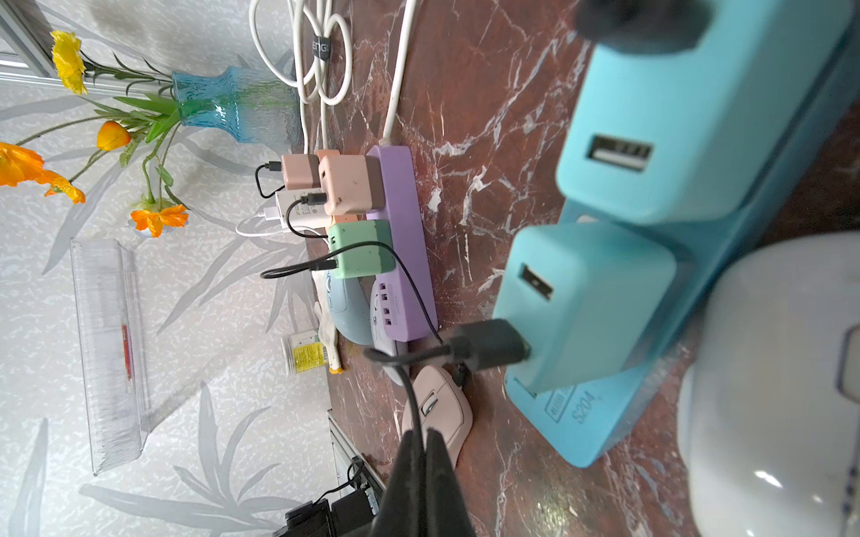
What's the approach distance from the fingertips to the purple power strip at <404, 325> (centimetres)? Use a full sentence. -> Along where the gripper points, the separation between its tips and the purple power strip at <404, 325> is 14.4 cm.
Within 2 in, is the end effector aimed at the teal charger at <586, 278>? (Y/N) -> N.
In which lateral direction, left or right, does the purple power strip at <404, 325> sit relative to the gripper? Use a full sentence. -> Aligning the TCP with the purple power strip at <404, 325> requires a shift to the left.
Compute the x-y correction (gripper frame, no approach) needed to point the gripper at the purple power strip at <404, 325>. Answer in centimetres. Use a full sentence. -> The sideways and vertical offset from the gripper's axis to the purple power strip at <404, 325> is 1.4 cm to the left and 6.3 cm down.
